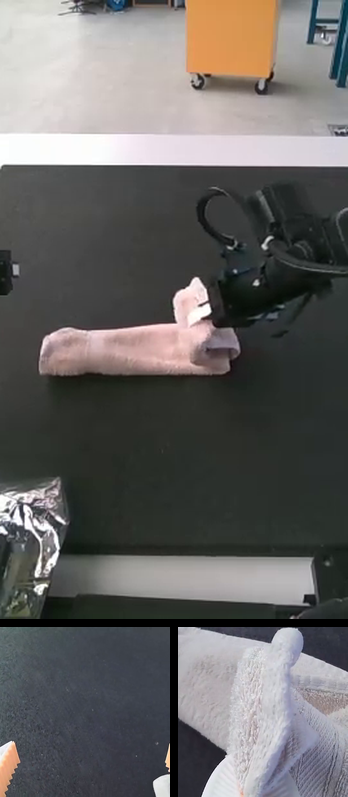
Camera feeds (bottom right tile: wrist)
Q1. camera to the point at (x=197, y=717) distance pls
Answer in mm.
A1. Around 223 mm

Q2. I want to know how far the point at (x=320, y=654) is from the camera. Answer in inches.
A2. Around 7.9 in

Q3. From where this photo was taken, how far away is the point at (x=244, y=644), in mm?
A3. Around 229 mm

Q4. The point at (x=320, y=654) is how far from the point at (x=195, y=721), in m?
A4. Around 0.141 m

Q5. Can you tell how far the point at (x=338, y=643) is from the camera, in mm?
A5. Around 196 mm

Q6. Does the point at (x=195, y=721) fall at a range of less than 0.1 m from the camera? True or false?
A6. False

